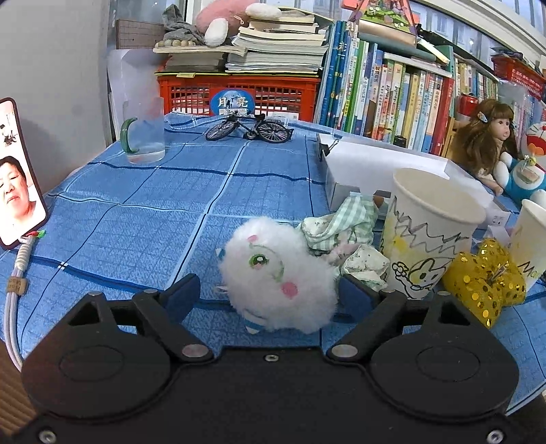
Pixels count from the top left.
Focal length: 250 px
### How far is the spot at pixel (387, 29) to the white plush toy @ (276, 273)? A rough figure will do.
65 cm.

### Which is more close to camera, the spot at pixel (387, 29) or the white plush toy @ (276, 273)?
The white plush toy @ (276, 273).

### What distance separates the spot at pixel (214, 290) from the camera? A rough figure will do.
17 cm.

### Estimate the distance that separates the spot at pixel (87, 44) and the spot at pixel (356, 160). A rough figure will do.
50 cm.

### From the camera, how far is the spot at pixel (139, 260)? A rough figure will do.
19 cm.

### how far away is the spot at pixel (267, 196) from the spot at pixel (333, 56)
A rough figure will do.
41 cm.

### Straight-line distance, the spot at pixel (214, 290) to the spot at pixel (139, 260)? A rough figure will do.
7 cm.

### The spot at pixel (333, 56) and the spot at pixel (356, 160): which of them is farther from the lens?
The spot at pixel (333, 56).

